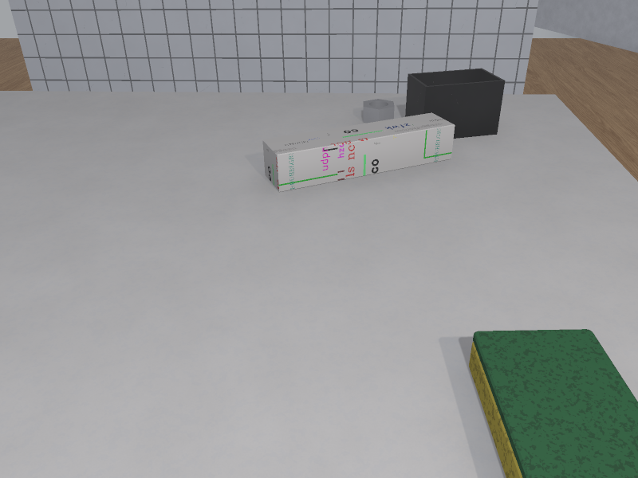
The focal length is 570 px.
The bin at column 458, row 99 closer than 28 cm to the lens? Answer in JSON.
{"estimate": false}

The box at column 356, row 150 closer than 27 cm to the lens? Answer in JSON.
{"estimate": false}

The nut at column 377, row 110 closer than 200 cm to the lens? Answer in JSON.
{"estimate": true}

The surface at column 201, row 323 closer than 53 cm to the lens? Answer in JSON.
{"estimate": true}

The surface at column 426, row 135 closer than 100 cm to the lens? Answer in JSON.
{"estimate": true}

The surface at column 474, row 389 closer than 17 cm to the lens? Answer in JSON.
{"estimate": false}

